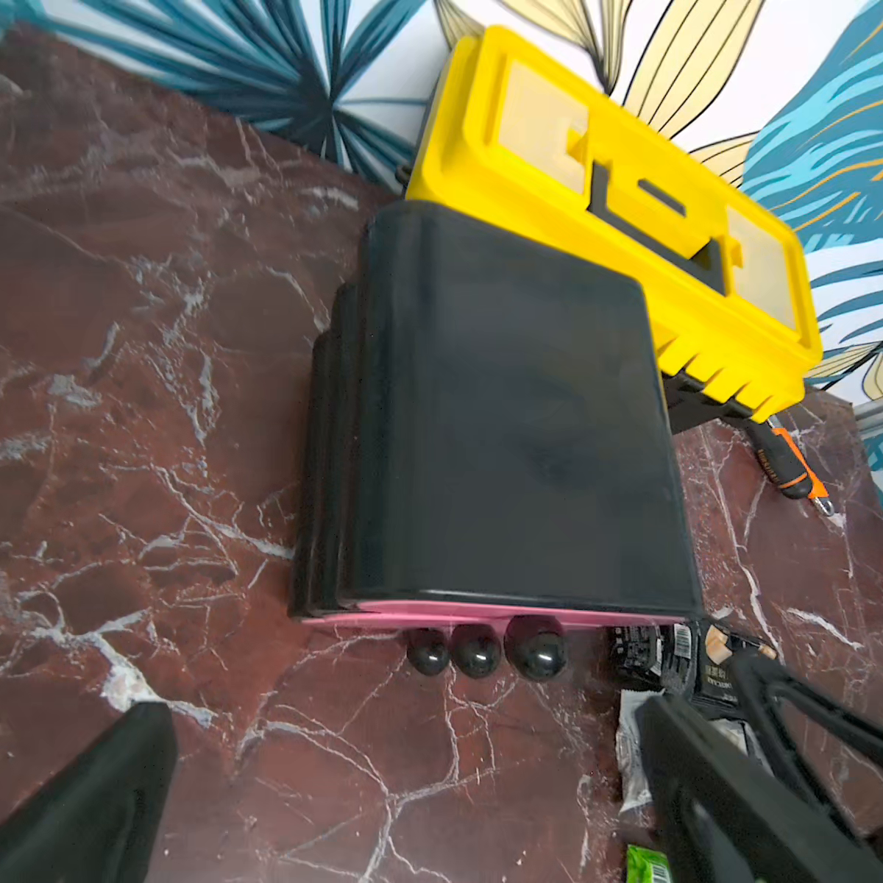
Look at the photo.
the shiny black knob near [474, 639] ahead of fingertips along the approach axis:
6 in.
L/R of the shiny black knob near [474, 639] w.r.t. gripper:
Right.
